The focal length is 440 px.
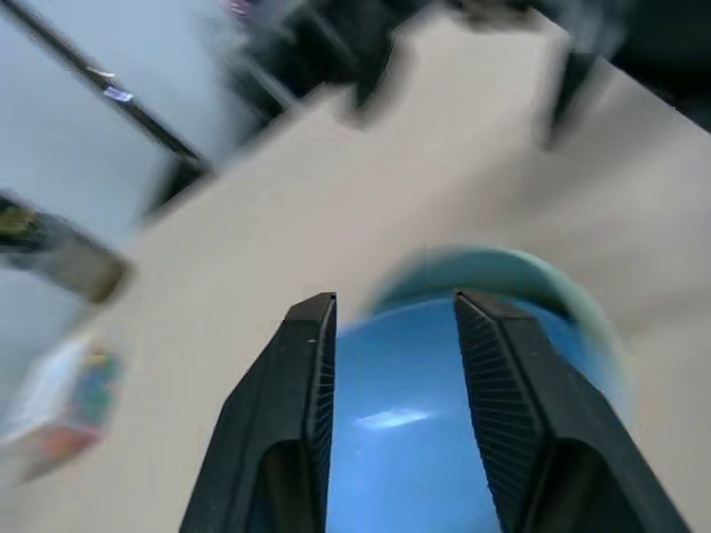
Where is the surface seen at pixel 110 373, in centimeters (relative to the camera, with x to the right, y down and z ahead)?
(-28.3, 12.0, 50.3)

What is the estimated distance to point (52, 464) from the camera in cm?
49.4

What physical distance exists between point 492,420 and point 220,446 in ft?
0.14

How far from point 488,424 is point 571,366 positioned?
0.062 ft

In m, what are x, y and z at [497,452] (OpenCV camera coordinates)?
(0.023, 0.030, 0.072)

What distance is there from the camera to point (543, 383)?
0.208 feet

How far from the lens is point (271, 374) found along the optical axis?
0.220ft

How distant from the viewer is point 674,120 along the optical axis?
0.27 meters

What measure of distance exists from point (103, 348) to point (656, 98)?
0.58 m

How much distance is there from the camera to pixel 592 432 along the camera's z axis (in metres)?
0.06

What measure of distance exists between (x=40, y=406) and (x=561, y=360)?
0.57 metres

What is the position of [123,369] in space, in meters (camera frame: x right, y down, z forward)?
(-0.276, 0.119, 0.519)

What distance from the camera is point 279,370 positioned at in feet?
0.22

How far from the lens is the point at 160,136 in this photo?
0.91 meters

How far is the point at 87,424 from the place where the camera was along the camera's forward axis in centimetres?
47.3

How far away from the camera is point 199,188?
2.479ft

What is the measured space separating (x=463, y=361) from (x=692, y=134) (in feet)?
0.84

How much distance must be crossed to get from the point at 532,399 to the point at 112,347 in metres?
0.57
